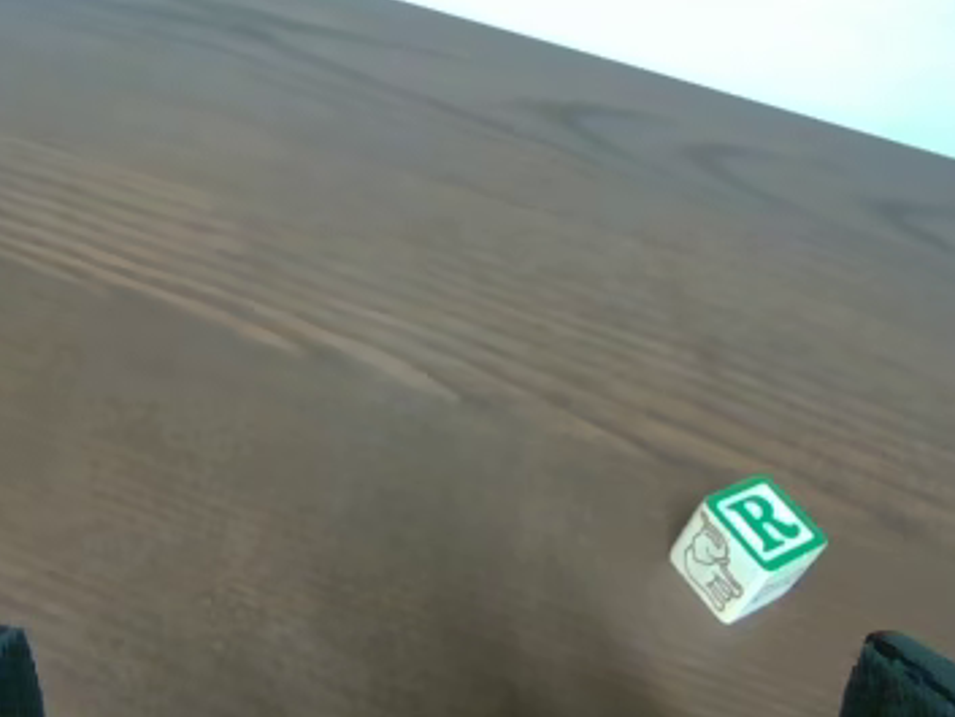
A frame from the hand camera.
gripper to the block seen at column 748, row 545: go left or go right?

right

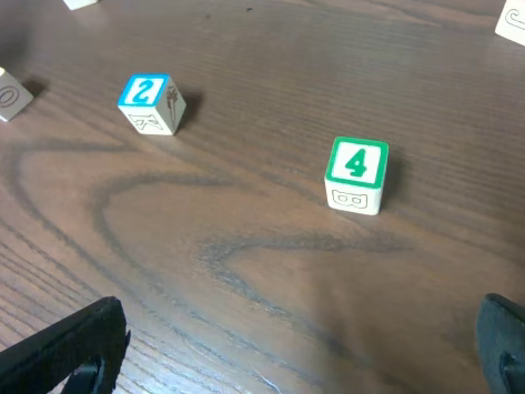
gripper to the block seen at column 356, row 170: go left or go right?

right

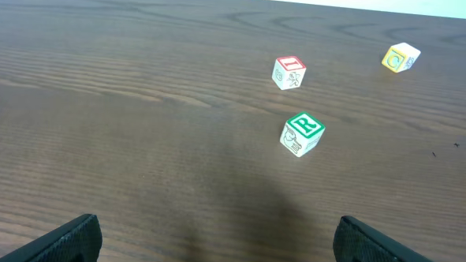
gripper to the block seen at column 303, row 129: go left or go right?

right

